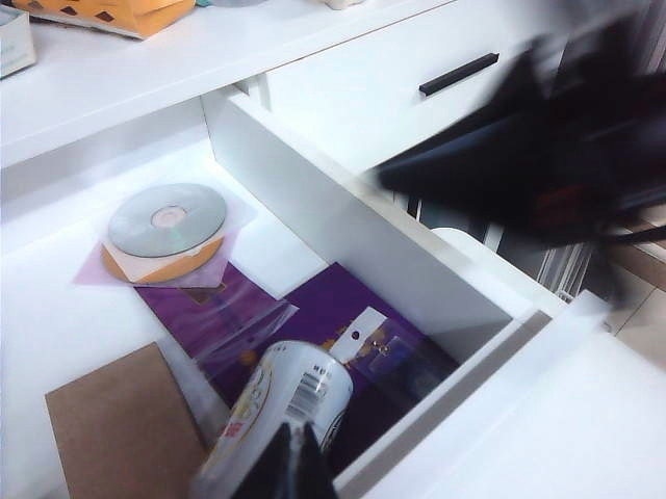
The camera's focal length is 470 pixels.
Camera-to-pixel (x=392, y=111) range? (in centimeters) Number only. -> 60.7
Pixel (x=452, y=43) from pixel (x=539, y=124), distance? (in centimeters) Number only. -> 47.6
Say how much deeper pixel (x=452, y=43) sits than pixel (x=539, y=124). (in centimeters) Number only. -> 41.9
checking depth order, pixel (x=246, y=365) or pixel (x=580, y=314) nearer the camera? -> pixel (x=580, y=314)
